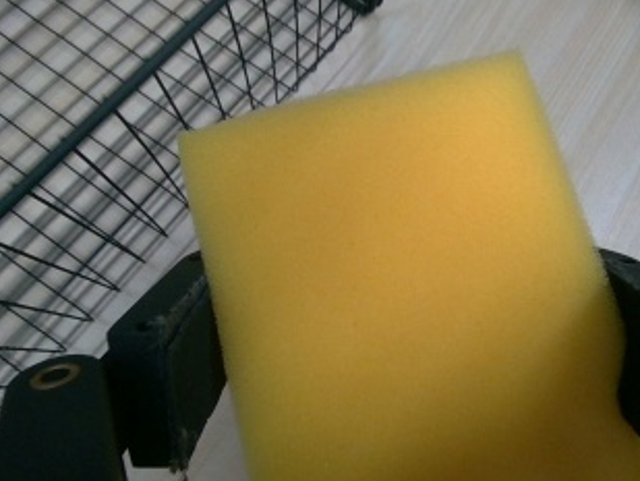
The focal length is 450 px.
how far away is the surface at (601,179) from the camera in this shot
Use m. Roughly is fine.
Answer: 0.19m
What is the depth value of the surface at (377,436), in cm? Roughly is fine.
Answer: 7cm
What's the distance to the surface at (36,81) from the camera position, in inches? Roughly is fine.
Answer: 8in
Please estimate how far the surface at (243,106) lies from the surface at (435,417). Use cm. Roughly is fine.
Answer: 16cm
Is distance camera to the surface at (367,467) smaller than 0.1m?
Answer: Yes
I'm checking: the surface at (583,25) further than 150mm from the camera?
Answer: Yes
